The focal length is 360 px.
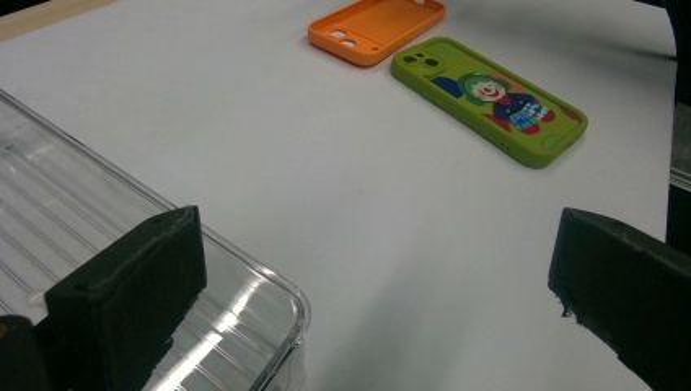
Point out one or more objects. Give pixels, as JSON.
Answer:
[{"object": "clear plastic tray", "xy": [245, 294]}]

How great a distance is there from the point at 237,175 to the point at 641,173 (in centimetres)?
28.4

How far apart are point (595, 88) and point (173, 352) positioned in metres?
0.379

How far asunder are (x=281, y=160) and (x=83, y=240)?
11.8 centimetres

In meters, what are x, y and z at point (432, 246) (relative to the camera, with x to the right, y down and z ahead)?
(0.050, 0.029, 0.201)

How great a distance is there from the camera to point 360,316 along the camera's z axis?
174 millimetres

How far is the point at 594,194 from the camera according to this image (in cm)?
23.6

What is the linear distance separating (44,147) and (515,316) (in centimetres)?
30.0

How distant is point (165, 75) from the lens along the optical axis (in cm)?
28.1

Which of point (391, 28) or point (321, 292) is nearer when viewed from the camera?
point (321, 292)

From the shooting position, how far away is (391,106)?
276 mm

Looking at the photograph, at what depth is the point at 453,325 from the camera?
17.5 cm

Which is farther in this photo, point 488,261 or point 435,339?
point 488,261

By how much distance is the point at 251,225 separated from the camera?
0.661ft

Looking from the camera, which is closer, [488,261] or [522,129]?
[488,261]

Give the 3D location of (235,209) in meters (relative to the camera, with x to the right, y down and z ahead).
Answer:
(-0.065, 0.008, 0.208)

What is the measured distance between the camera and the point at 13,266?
0.581 ft

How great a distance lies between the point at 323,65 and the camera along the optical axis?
30.4 centimetres
